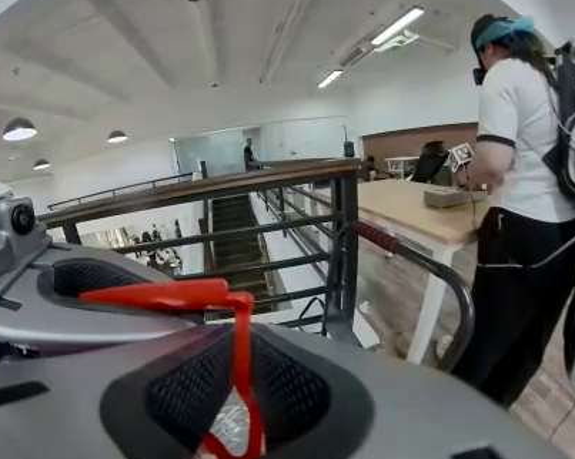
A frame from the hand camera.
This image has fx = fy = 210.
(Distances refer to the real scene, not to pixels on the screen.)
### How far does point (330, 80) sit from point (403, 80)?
Approx. 1.69 metres

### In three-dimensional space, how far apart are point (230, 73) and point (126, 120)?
Approx. 3.43 metres

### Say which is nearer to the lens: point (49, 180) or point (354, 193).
Point (354, 193)

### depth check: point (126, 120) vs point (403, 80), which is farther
Point (126, 120)

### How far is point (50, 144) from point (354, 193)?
Approx. 8.93 metres

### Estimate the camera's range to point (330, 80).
Approx. 4.72 metres

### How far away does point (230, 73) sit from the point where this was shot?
Approx. 4.77 metres

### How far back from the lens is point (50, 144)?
Approx. 4.14 metres

